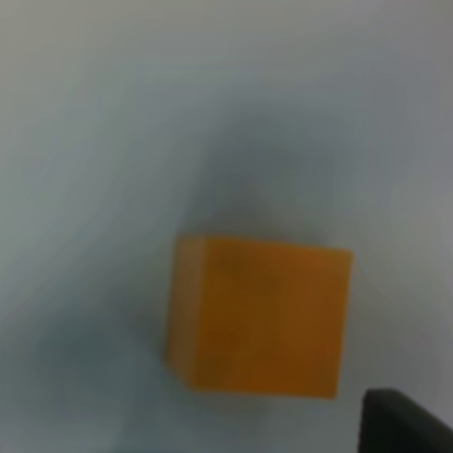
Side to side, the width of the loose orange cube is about 50 mm.
